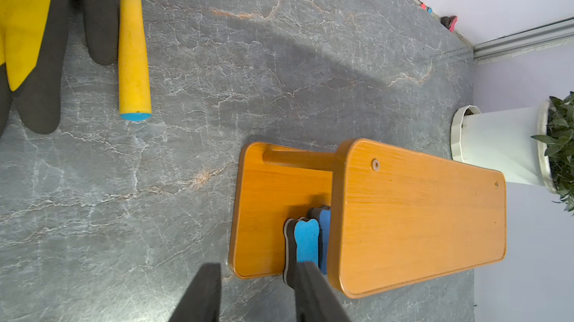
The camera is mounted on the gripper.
Input: Tell me the distance between the camera and the yellow handle at (136, 110). In metres, please. Roughly is fine.
Output: roughly 0.21 m
Input: how much do we translate the arm in the plane at right angles to the fingers to target the yellow handle at (136, 110)
In metres, please. Roughly is fine.
Output: 0.10 m left and 0.01 m up
